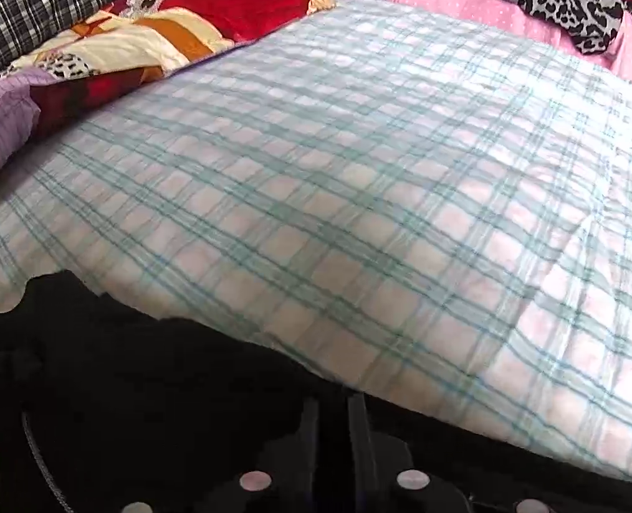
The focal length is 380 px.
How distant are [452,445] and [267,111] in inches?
11.21

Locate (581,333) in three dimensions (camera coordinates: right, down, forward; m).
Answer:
(0.139, 0.035, 0.164)

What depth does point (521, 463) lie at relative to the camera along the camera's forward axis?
11.9 cm

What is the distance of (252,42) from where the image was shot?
17.36 inches

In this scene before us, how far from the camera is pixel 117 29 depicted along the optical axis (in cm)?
38.8

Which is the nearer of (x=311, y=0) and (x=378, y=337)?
(x=378, y=337)

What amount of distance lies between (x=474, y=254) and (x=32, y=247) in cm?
30.1

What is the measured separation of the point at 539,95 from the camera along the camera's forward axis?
340 millimetres

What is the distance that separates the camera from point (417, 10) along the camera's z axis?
46.7 centimetres

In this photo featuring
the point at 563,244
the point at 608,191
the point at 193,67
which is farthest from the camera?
the point at 193,67

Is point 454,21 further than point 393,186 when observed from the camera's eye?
Yes

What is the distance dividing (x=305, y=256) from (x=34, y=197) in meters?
0.259

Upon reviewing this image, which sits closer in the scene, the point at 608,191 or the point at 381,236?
the point at 381,236

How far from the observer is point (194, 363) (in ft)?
0.473

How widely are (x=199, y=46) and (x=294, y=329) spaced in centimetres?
38.5

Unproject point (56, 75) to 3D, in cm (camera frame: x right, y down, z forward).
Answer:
(-25.3, -19.0, 28.5)

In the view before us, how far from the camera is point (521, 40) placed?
406 mm

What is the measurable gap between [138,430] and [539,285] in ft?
0.687

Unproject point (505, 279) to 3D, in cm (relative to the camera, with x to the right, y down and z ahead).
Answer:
(10.2, 1.0, 18.9)

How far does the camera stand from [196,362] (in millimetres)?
144

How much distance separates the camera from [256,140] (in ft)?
0.921

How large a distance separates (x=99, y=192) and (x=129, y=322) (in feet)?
0.503

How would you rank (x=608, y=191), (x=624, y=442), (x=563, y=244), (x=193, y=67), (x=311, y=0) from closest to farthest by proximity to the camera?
1. (x=624, y=442)
2. (x=563, y=244)
3. (x=608, y=191)
4. (x=193, y=67)
5. (x=311, y=0)
